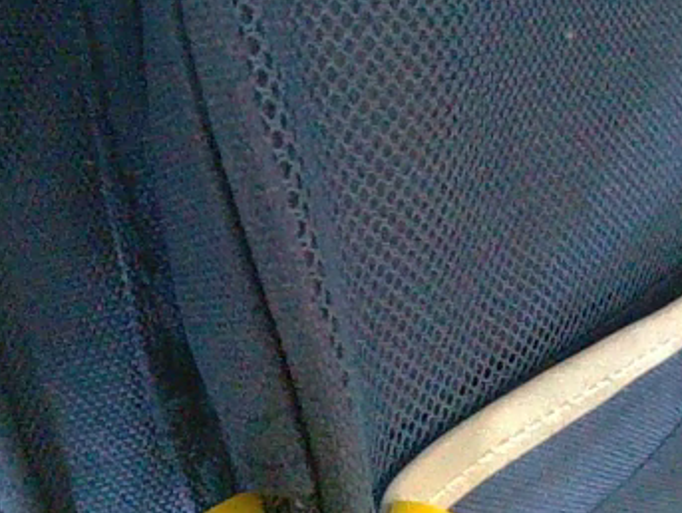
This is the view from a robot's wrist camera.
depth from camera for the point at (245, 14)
80 millimetres
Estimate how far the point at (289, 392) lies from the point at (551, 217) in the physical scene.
64 millimetres
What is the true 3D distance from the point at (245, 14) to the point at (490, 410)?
69 millimetres
